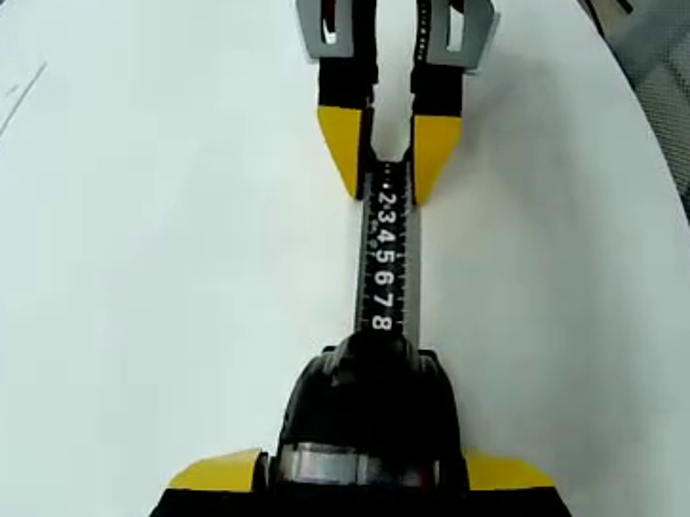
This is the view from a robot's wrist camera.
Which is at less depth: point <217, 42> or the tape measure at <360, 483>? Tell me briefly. The tape measure at <360, 483> is nearer.
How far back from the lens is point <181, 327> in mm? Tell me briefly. 184 mm or so.
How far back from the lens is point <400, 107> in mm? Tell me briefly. It's 230 mm away.
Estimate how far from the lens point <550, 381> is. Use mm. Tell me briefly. Approximately 155 mm.
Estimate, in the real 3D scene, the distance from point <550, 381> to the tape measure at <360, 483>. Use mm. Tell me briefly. 118 mm or so.
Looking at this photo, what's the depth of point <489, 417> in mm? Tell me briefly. 153 mm, roughly.
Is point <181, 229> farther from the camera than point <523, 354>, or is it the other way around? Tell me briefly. That would be point <181, 229>.
